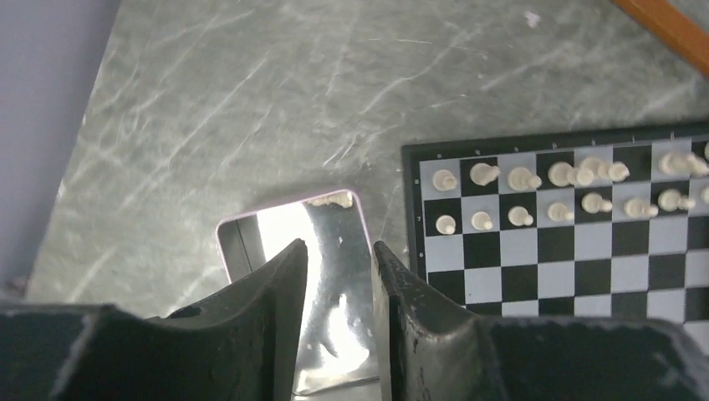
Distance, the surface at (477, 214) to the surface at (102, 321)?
11.8 inches.
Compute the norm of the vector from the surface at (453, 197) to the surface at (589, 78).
6.1 inches.
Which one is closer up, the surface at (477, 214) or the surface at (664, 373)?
The surface at (664, 373).
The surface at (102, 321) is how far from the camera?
1.4 inches.
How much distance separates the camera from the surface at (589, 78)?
11.9 inches.
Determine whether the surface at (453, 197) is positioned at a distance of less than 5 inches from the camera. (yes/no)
No.
